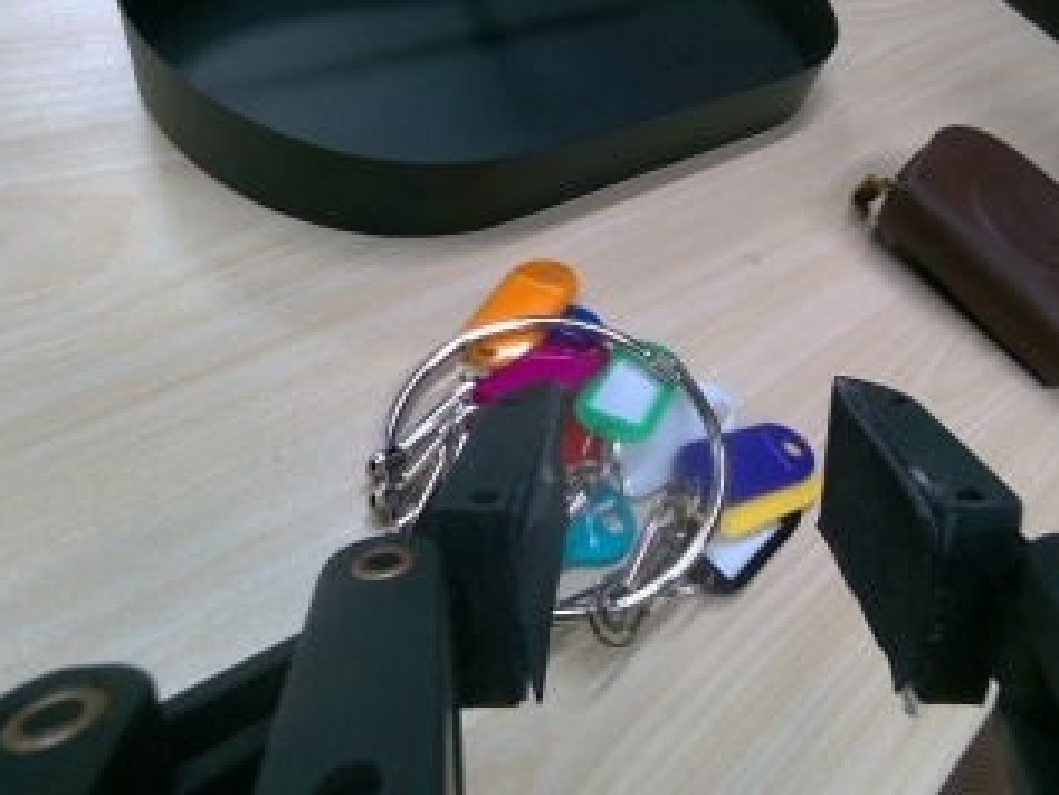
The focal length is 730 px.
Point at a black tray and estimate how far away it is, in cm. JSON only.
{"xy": [397, 112], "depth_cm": 25.1}
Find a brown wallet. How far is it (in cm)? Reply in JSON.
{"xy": [1027, 263], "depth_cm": 26.9}
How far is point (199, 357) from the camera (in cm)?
18.2
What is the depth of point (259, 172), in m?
0.204
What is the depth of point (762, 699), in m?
0.179
